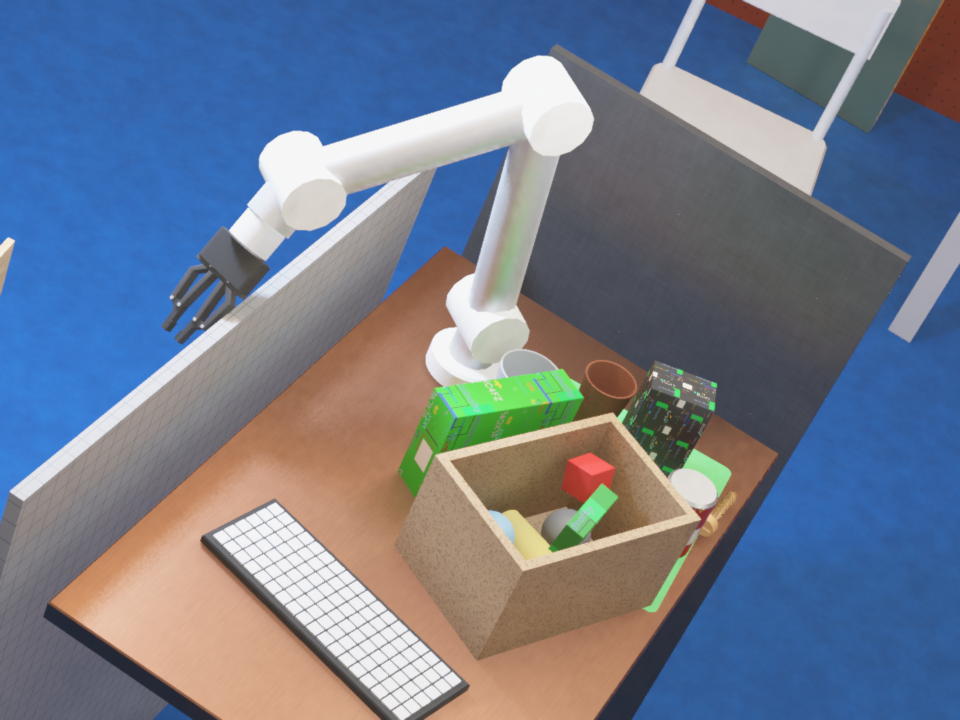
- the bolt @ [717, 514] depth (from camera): 3.03 meters
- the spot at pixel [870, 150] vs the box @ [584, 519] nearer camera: The box @ [584, 519]
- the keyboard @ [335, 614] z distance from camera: 2.65 meters
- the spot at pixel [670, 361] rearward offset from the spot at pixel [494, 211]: 0.53 meters
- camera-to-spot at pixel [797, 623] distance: 4.40 meters
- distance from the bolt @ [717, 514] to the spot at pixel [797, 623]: 1.44 meters
